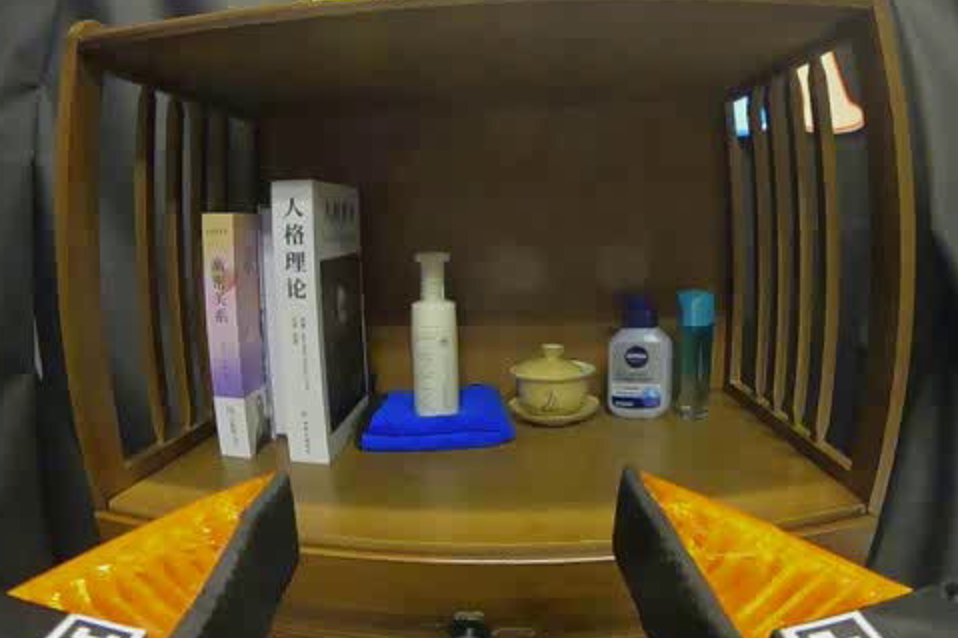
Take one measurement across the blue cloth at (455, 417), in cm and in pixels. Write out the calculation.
True size ≈ 12.8 cm
Opposite edges: (367, 424), (507, 413)
Size in pixels = √((507 − 367)² + (424 − 413)²) = 140 px
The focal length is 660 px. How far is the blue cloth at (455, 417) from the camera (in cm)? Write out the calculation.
Distance = focal length × true size / size in pixels = 660 × 12.8 / 140 = 60.3 cm
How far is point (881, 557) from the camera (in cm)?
89.5
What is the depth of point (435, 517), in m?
0.412
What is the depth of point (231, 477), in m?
0.463
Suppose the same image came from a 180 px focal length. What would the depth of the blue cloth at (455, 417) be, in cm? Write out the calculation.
Distance = focal length × true size / size in pixels = 180 × 12.8 / 140 = 16.5 cm
